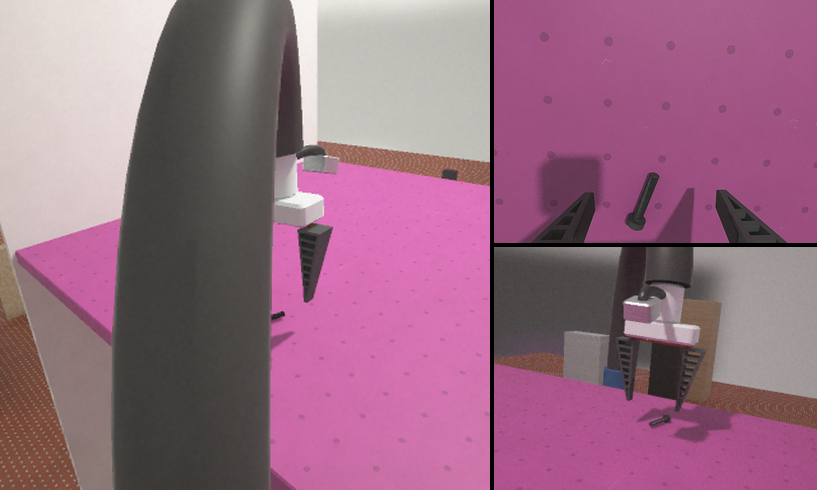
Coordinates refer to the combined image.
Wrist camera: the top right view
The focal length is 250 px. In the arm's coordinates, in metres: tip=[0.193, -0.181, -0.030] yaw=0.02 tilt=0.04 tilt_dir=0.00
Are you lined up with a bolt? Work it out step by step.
Bolt: at (637, 216)
Spot straight below the gripper: (652, 169)
Error right in the image ≈ -0.014 m
Error up in the image ≈ -0.037 m
Image right, in the arm's axes = (cos(yaw), sin(yaw)) = (cos(0.02), sin(0.02)) = (1.000, 0.020)
Image up, in the arm's axes = (-sin(yaw), cos(yaw)) = (-0.020, 1.000)
Move = error right × image right + error up × image up = -0.014 × (1.000, 0.020) + (-0.037) × (-0.020, 1.000) = (-0.013, -0.037) m
New position = tip + move = (0.193, -0.181) + (-0.013, -0.037) = (0.180, -0.218) m
Length of the move = √((-0.013)² + (-0.037)²) = 0.039 m
Lined up (within 0.02 m)? 0.039 ≥ 0.02, so no
